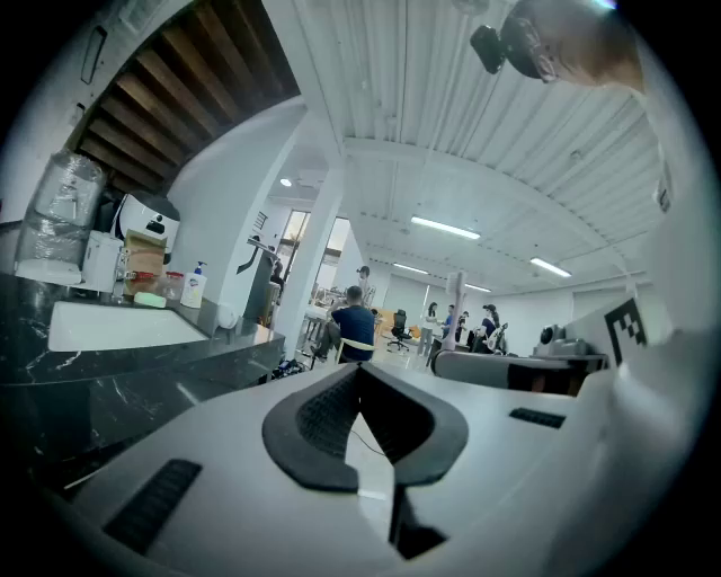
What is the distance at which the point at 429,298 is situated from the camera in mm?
4185

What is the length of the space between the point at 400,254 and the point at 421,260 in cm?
60.7

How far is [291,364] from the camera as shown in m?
1.499

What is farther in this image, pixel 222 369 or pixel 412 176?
pixel 412 176

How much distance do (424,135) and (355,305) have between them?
1.942 meters

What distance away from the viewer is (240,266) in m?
1.357

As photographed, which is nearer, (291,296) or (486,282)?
(291,296)

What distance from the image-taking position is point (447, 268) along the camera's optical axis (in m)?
4.113

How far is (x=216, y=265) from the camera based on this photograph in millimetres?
1006

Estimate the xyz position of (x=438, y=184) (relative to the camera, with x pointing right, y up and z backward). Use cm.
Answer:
(106.8, 136.9, -198.2)

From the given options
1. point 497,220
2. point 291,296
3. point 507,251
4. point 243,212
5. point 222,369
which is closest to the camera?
point 222,369

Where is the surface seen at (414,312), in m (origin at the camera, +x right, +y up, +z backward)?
(1.380, -0.710, -4.186)

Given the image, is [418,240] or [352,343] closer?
[352,343]

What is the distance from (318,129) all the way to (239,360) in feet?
6.648

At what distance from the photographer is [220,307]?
0.503 meters

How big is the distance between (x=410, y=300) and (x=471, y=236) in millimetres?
2254

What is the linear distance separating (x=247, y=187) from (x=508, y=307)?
6051 mm

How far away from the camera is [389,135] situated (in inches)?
58.30

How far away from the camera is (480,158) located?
1.355 metres

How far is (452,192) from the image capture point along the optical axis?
2.036m

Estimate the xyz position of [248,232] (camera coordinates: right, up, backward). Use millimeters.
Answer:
(-822, 386, -1091)

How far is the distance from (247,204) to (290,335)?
1.341m

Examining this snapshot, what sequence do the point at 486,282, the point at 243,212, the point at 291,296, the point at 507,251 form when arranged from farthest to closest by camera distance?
the point at 486,282, the point at 507,251, the point at 291,296, the point at 243,212
